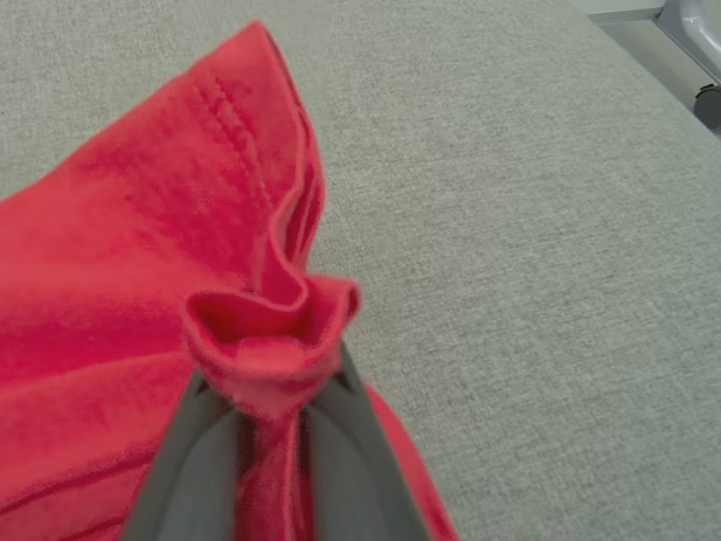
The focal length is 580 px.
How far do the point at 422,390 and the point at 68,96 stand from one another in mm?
171

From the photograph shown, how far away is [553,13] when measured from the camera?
30.7 centimetres

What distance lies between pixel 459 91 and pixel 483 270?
0.301ft

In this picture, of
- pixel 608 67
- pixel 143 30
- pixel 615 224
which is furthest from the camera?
pixel 608 67

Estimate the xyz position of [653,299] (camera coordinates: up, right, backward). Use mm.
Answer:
(-9, 92, -203)

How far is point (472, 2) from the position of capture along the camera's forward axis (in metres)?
0.300

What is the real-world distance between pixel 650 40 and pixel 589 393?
0.989 metres

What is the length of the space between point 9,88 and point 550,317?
0.705ft

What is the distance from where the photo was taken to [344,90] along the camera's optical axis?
237 millimetres

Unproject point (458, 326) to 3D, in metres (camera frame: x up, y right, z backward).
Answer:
(-0.017, 0.029, -0.182)

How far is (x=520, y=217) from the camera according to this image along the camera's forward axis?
0.695 ft

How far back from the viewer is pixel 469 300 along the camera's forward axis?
0.188 m

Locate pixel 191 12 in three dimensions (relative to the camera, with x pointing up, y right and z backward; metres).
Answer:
(0.120, -0.078, -0.255)

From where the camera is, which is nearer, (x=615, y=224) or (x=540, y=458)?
(x=540, y=458)

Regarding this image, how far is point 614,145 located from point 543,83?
0.138 feet

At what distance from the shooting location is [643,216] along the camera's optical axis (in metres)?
0.224

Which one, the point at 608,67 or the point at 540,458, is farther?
the point at 608,67

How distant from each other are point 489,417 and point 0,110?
202 mm

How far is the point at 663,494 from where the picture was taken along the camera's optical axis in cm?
16.7

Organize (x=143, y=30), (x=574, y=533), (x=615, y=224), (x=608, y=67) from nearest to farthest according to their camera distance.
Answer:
1. (x=574, y=533)
2. (x=615, y=224)
3. (x=143, y=30)
4. (x=608, y=67)

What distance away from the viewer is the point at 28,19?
237 mm

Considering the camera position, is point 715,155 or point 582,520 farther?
point 715,155

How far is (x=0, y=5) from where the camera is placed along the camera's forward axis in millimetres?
243
